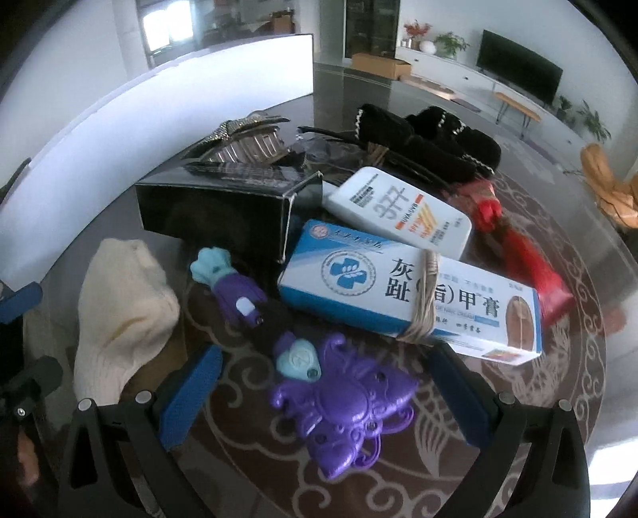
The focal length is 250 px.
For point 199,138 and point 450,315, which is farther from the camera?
point 199,138

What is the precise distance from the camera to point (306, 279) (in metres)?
0.103

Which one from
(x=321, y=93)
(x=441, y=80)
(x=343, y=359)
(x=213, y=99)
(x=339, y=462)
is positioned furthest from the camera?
(x=441, y=80)

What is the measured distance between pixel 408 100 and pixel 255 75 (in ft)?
0.716

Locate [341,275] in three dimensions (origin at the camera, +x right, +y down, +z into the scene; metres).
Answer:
(0.009, 0.000, 0.104)

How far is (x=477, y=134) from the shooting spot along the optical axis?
0.166 m

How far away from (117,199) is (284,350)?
220 mm

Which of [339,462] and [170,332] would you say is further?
[170,332]

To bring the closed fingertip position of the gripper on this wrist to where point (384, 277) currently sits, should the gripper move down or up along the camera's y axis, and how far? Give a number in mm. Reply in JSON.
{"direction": "up", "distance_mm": 35}

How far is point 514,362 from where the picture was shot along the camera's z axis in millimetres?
95

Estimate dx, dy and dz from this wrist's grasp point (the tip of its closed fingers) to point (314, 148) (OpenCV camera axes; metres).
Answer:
(-0.007, -0.145, 0.061)

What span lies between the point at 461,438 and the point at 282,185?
5.54 inches

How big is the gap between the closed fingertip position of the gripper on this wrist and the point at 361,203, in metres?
0.078

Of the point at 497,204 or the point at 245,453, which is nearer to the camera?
the point at 245,453

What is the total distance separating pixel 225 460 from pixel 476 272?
0.147 meters

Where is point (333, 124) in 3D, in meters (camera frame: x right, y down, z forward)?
(0.012, -0.153, 0.217)

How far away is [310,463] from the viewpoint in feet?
0.262

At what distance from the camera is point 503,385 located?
0.302 feet

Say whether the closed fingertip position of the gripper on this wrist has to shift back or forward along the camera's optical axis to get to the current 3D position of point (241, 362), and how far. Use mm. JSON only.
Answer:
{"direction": "back", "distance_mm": 26}

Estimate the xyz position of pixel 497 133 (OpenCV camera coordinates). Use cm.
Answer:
(25.8, -20.8, 24.7)

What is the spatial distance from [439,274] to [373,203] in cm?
5.4

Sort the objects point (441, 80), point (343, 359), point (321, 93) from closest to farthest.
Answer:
point (343, 359) < point (321, 93) < point (441, 80)

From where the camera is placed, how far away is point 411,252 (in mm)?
111

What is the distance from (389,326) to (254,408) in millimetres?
68

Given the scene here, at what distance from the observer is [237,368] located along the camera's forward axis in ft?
0.332

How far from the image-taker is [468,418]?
6.0cm

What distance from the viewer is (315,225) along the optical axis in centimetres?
11.7
